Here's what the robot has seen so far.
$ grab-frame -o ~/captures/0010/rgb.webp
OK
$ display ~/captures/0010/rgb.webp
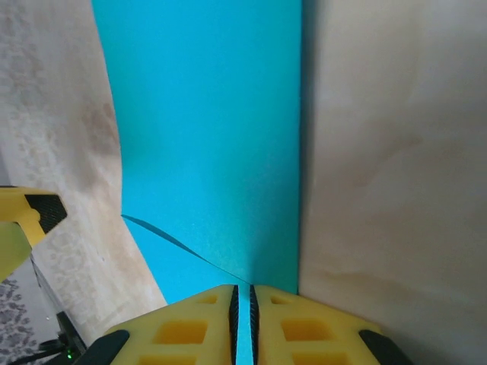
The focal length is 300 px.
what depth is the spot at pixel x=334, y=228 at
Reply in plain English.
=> Seen from the camera, the spot at pixel x=334, y=228 lies at a depth of 68 millimetres.
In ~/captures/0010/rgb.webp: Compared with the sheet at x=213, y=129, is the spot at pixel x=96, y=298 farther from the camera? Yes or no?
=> yes
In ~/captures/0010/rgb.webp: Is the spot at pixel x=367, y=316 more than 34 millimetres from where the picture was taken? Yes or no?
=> yes
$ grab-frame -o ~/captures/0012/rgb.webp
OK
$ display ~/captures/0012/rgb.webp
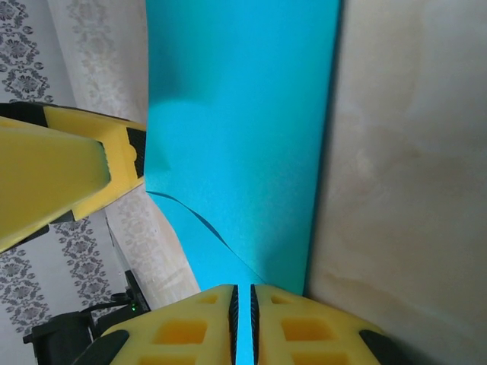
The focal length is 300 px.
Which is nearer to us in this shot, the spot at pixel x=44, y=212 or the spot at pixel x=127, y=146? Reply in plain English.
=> Of the spot at pixel x=44, y=212 and the spot at pixel x=127, y=146, the shallower in depth is the spot at pixel x=44, y=212.
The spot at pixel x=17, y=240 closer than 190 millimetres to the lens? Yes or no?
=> yes
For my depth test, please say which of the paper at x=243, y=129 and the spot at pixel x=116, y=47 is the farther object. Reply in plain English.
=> Between the paper at x=243, y=129 and the spot at pixel x=116, y=47, the more distant from the lens is the spot at pixel x=116, y=47.
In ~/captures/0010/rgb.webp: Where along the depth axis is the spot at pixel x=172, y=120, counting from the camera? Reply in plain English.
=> The distance between the lens and the spot at pixel x=172, y=120 is 99 millimetres.
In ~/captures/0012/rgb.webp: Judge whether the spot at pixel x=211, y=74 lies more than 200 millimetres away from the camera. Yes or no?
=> no
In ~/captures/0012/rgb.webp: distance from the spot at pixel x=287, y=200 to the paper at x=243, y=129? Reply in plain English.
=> The spot at pixel x=287, y=200 and the paper at x=243, y=129 sit about 23 millimetres from each other.
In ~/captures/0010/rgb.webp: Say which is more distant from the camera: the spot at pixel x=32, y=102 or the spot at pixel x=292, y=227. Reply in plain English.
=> Out of the spot at pixel x=32, y=102 and the spot at pixel x=292, y=227, the one further from the camera is the spot at pixel x=32, y=102.
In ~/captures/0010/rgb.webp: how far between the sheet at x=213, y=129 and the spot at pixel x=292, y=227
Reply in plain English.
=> Between the sheet at x=213, y=129 and the spot at pixel x=292, y=227, the distance is 35 millimetres.
